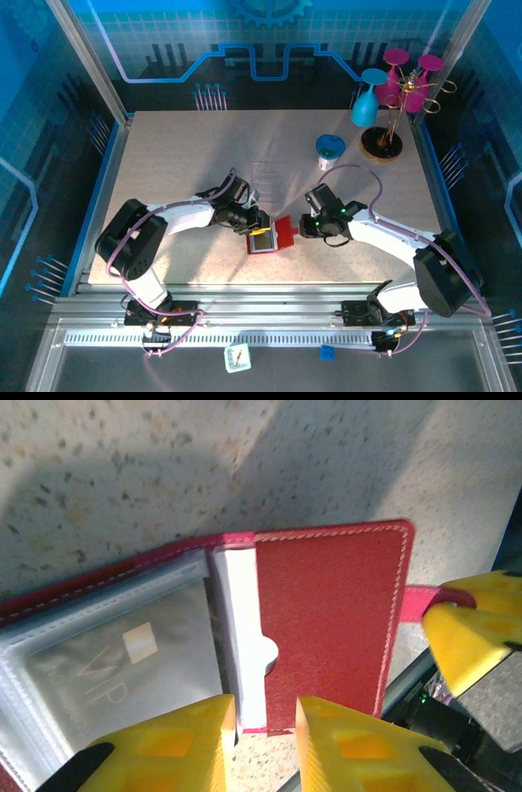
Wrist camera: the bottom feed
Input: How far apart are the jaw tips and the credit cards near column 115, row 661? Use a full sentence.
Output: The Euclidean distance from the gripper fingertips to the credit cards near column 115, row 661 is 4.5 cm.
